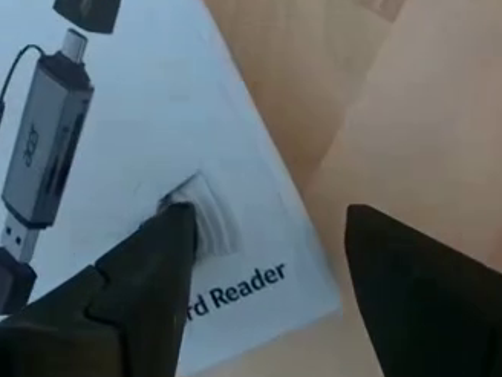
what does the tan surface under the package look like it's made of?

wood, or something wood-like

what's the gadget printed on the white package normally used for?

it's used for reading memory cards on a computer or phone.

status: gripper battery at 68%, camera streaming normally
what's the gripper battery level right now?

68%

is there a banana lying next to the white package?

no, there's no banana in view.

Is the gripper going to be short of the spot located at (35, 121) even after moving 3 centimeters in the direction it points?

No.

